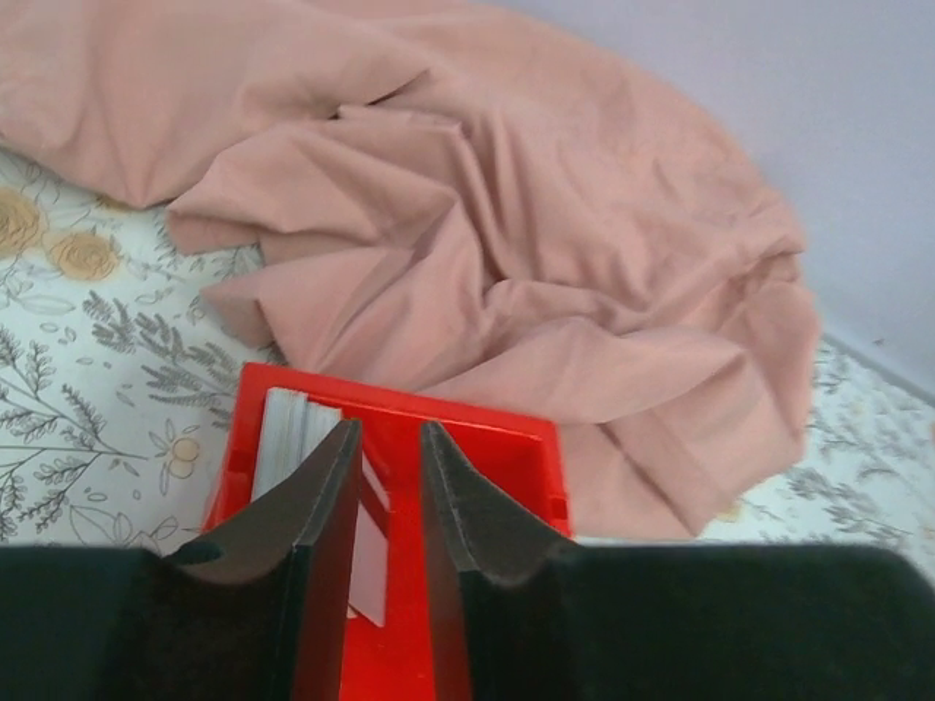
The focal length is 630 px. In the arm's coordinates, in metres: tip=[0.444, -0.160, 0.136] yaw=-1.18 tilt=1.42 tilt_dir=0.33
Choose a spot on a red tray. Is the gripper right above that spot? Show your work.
Red tray: at (507, 441)
Spot straight below the gripper: (279, 555)
Gap right in the picture ~ 0.067 m
Gap up in the picture ~ 0.031 m
Picture right, in the arm's axes = (cos(yaw), sin(yaw)) = (cos(-1.18), sin(-1.18)) = (0.381, -0.925)
Picture up, in the arm's axes = (-sin(yaw), cos(yaw)) = (0.925, 0.381)
Move = gap right * picture right + gap up * picture up = 0.067 * (0.381, -0.925) + 0.031 * (0.925, 0.381) = (0.054, -0.050) m
Target = tip + move = (0.444, -0.160) + (0.054, -0.050) = (0.498, -0.210) m
Length of the move = sqrt(0.054**2 + (-0.050)**2) = 0.074 m
Lined up (within 0.02 m)? 0.074 >= 0.02, so no
